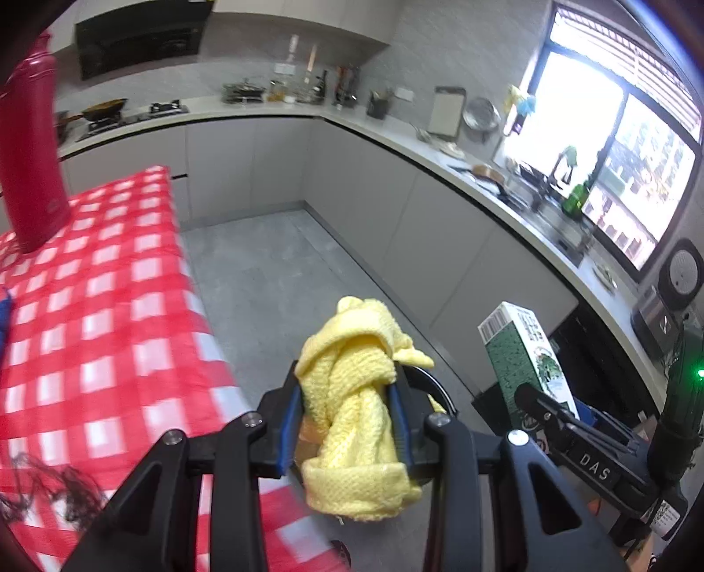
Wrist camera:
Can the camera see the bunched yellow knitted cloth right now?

yes

